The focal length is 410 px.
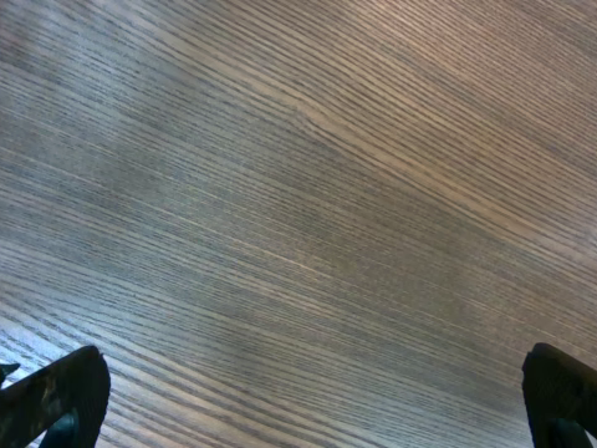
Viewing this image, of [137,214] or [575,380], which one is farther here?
[137,214]

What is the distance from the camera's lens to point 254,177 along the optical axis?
0.611 ft

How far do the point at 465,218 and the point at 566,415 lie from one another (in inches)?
5.24

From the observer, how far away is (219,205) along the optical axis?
186mm

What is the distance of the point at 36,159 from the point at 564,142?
0.818 ft

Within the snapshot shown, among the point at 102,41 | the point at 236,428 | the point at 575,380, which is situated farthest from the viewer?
the point at 236,428

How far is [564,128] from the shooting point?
7.80 inches

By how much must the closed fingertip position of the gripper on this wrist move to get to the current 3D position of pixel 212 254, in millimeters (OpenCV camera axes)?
(-43, -20, 93)

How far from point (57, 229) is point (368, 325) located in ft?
0.487

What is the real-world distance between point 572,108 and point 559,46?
32 mm

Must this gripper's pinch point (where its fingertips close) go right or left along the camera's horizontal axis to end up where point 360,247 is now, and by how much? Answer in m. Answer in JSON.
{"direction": "right", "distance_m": 0.026}

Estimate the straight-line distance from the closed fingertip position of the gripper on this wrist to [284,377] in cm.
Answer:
10.9

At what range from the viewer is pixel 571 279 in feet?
0.674

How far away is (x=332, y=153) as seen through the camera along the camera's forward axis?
0.618 feet

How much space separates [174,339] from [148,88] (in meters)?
0.113

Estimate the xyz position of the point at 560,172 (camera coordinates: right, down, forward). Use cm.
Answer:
(13.5, -2.7, 20.0)

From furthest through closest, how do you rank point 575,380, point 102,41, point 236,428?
point 236,428
point 102,41
point 575,380

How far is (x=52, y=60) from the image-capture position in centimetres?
17.5

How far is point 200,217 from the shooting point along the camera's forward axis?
0.610 ft

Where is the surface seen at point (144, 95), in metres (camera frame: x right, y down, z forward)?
(-0.067, -0.056, 0.179)

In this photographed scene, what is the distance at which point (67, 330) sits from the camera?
185mm

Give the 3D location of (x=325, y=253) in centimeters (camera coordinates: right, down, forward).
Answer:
(1.3, 1.4, 19.2)

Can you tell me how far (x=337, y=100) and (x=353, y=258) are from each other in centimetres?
7.5

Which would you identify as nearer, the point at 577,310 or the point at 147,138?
the point at 147,138

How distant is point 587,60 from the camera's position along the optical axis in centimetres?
19.6

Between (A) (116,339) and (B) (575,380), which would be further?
(A) (116,339)

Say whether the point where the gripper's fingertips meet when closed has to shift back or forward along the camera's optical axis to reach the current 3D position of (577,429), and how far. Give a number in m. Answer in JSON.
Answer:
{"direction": "back", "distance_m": 0.024}
